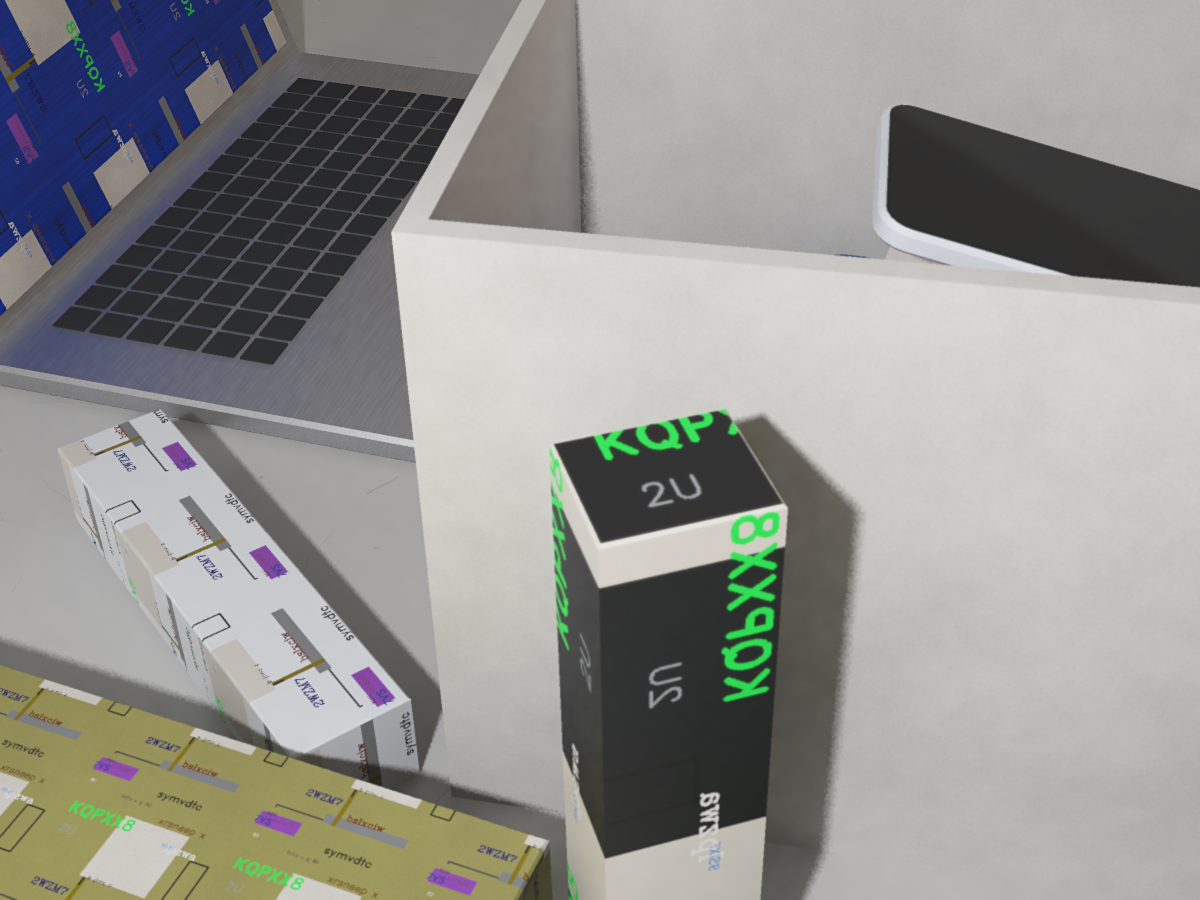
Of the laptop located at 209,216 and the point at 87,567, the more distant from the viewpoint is the laptop located at 209,216.
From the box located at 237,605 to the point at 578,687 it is 20.8 centimeters.
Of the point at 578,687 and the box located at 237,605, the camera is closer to the point at 578,687.
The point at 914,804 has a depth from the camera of 52.5 centimeters.
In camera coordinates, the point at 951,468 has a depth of 44.3 centimeters.
